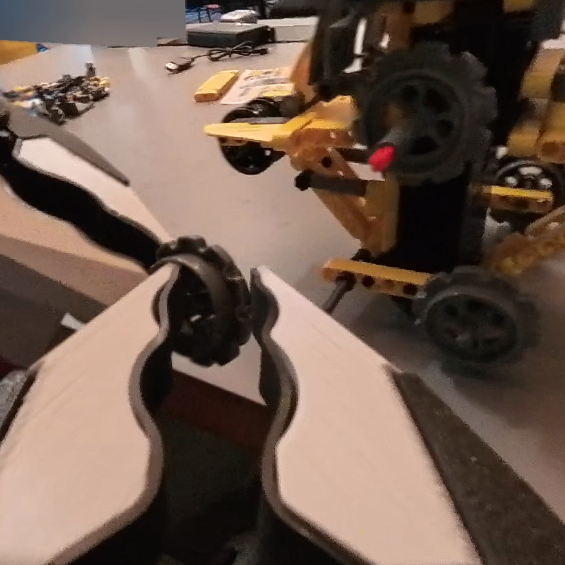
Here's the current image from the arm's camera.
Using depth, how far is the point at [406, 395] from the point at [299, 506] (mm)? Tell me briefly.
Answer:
The distance is about 31 mm.
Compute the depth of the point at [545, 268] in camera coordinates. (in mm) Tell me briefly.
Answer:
The depth is 245 mm.
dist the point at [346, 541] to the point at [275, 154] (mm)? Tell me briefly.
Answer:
Straight line: 199 mm.
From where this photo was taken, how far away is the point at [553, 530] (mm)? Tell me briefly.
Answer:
Around 70 mm.
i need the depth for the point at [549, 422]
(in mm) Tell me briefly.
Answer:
Roughly 174 mm from the viewpoint.
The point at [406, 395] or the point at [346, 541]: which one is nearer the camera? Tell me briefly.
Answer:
The point at [346, 541] is closer.
